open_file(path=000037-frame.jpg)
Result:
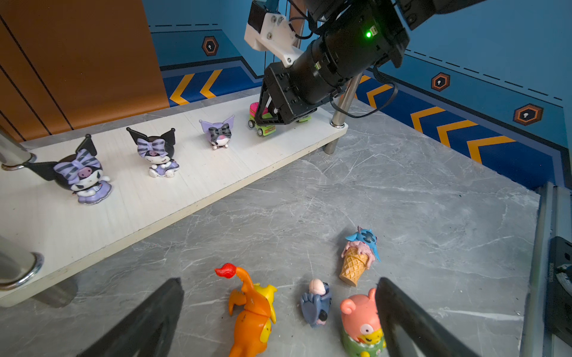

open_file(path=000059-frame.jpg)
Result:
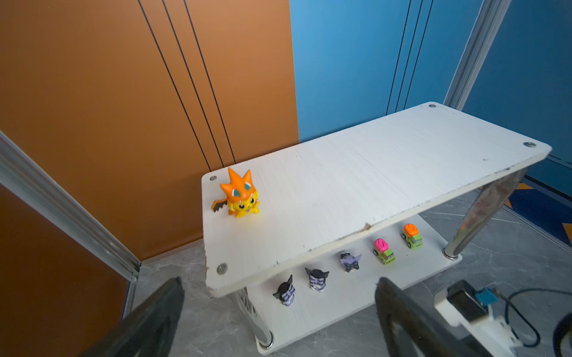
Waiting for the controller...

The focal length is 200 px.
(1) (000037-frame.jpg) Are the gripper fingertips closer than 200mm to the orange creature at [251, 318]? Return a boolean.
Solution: True
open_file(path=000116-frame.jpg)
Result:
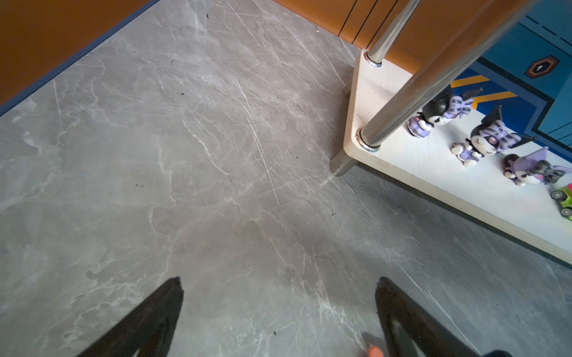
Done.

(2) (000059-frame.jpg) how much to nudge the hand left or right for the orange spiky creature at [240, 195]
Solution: 41mm to the left.
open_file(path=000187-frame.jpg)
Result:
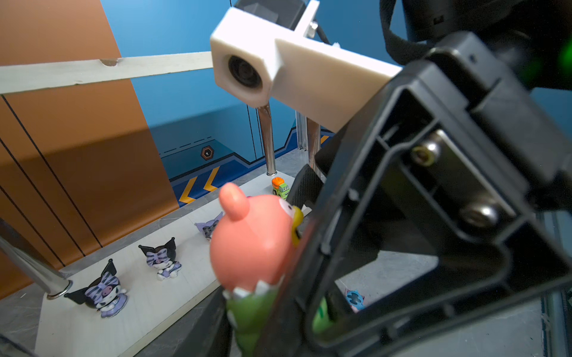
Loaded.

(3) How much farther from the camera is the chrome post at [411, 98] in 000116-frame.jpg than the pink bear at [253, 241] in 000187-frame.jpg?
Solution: 96mm.
